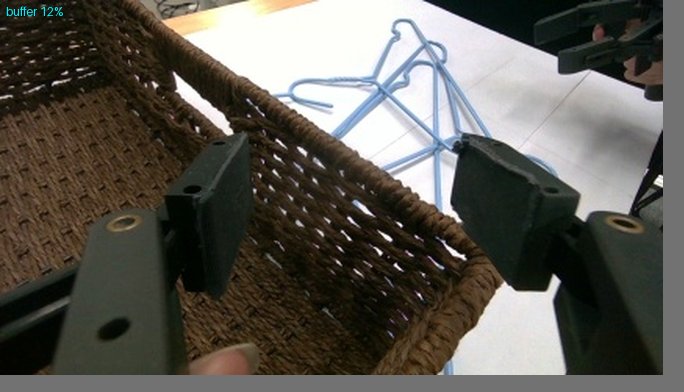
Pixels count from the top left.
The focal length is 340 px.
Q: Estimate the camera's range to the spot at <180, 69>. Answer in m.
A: 0.212 metres
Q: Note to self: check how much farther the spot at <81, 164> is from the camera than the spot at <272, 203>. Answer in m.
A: 0.066 metres
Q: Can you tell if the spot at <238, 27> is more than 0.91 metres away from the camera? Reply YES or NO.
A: NO
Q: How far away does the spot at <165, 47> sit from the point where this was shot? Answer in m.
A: 0.212 metres
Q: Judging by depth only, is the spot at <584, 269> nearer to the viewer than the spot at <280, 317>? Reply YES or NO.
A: YES
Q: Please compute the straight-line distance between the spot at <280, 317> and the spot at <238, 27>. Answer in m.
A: 0.398 metres
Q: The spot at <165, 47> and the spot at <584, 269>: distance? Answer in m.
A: 0.237 metres
